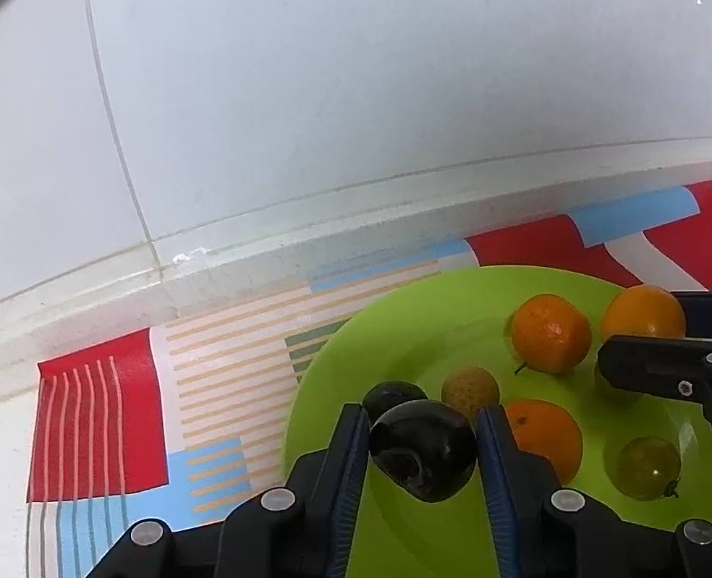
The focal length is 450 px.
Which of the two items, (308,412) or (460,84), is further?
(460,84)

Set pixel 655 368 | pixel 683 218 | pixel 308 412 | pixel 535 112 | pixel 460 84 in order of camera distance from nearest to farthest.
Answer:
pixel 655 368 → pixel 308 412 → pixel 460 84 → pixel 535 112 → pixel 683 218

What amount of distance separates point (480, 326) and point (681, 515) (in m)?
0.139

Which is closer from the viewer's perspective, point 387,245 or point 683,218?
point 387,245

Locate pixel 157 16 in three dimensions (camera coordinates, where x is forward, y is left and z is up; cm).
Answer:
(16.9, 10.1, 13.0)

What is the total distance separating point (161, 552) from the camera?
6.3cm

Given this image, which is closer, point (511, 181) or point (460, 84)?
point (460, 84)

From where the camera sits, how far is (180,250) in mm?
247

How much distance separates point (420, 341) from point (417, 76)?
0.147 m

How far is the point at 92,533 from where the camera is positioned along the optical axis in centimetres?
15.8

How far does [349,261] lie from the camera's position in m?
0.268

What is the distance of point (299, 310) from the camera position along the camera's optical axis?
25.1 cm

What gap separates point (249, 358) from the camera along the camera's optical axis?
0.234m

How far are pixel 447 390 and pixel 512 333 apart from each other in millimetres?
45

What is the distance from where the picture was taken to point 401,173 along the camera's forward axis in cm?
26.5

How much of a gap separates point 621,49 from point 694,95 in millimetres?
120

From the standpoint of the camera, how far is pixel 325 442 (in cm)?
17.6

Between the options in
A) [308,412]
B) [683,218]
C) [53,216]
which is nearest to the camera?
[308,412]

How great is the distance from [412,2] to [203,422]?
0.243m

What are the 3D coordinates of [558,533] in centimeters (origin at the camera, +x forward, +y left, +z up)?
(6.5, -3.5, -4.4)

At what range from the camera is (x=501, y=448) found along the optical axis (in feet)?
0.303

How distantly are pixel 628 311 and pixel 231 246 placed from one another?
0.687 feet

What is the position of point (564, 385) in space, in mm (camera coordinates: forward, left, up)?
(195, -100, -47)
